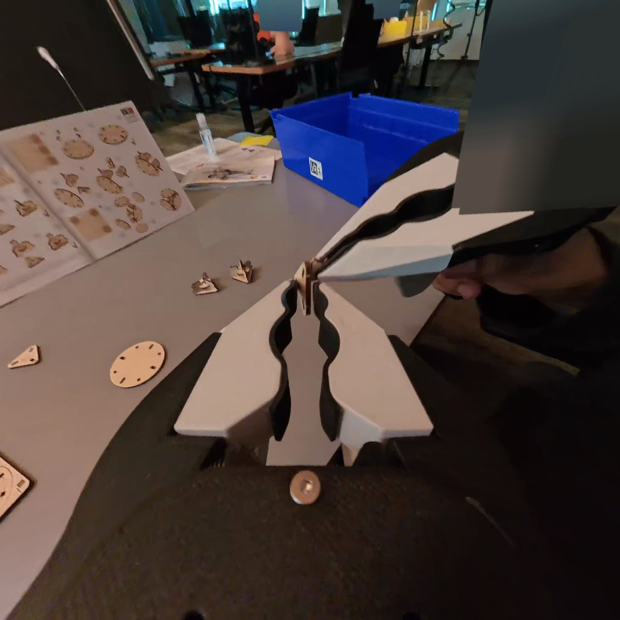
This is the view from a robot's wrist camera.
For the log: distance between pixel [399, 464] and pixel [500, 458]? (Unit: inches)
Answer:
0.9 inches
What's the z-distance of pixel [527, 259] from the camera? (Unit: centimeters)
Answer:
16.3 centimeters
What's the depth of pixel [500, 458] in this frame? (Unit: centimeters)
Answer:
5.9 centimeters
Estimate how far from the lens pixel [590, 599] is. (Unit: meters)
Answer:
0.126 meters
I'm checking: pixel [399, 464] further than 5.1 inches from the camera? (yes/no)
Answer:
no
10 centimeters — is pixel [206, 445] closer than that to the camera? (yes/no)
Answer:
yes
